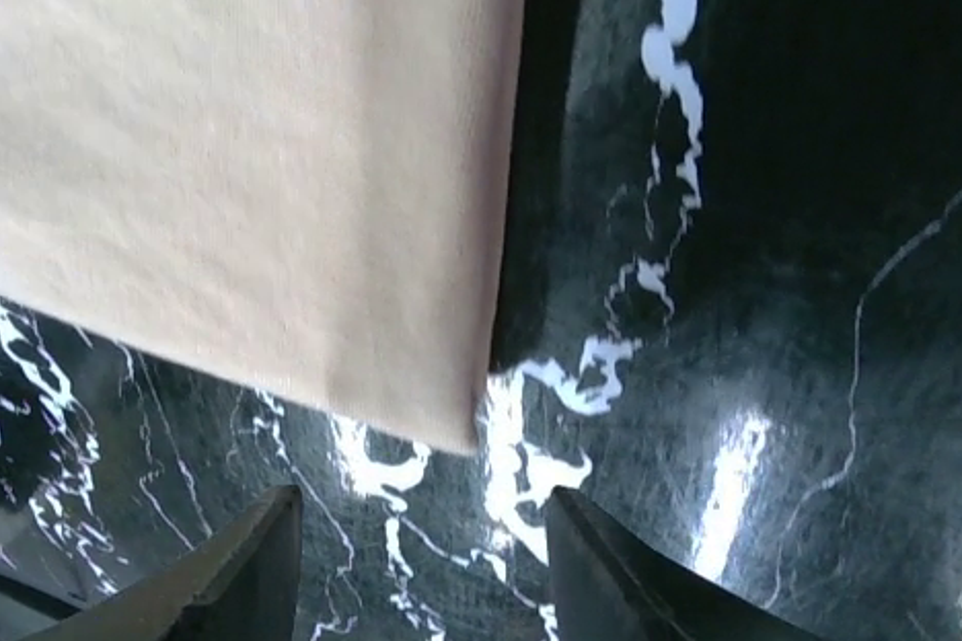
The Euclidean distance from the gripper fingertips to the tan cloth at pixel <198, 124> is 7.8 cm.
